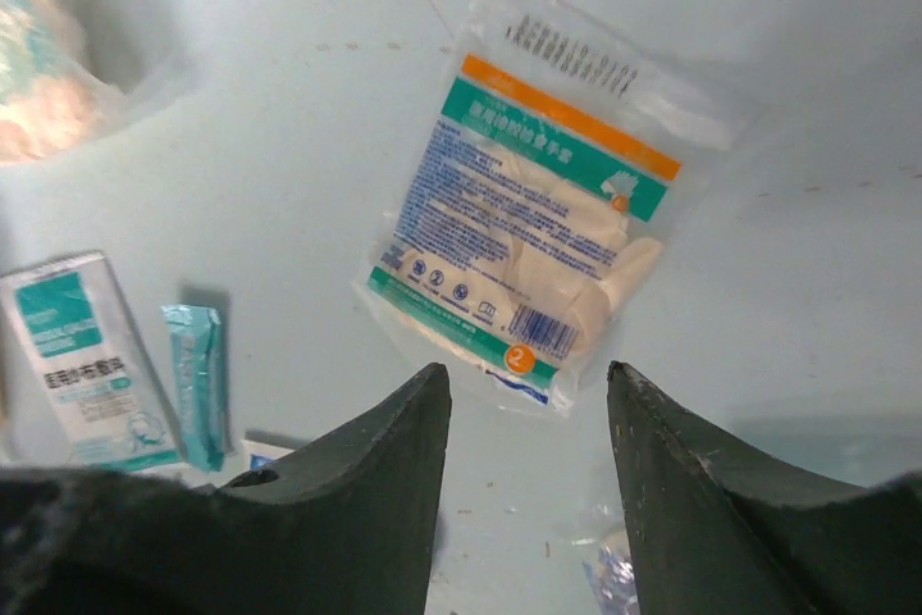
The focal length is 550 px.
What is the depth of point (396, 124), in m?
0.20
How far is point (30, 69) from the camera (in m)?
0.19
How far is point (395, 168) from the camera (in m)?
0.20
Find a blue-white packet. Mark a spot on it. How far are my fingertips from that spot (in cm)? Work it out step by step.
Where the fingertips would meet: pixel (527, 373), depth ≈ 14.9 cm
Blue-white packet: pixel (195, 326), depth ≈ 22.5 cm
Forward = object depth - fingertip depth = 22.5 - 14.9 = 7.6 cm
Right of the fingertips ≈ -13.7 cm
Down from the fingertips ≈ -1.0 cm
Total distance = √(forward² + right² + down²) = √(7.6² + (-13.7)² + (-1.0)²) = 15.7 cm
